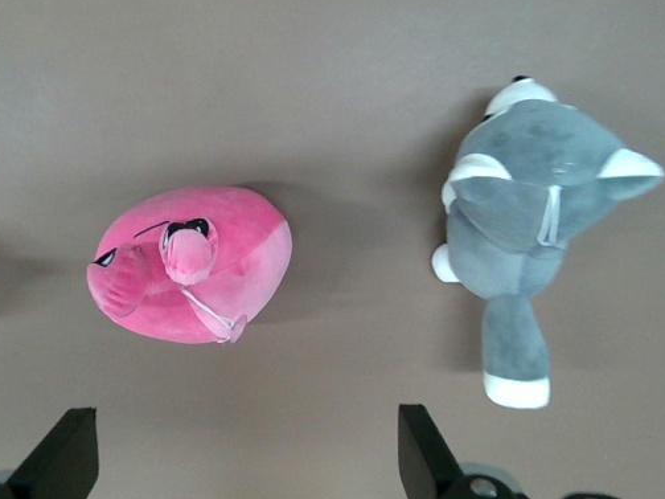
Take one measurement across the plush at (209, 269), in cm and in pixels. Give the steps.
Actual size ~ 15.5 cm
Endpoints: (114, 222), (269, 299)
Apparent size = sqrt((269 - 114)**2 + (299 - 222)**2) = 173 px
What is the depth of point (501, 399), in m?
0.435
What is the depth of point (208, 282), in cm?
41.1
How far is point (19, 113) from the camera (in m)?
0.553
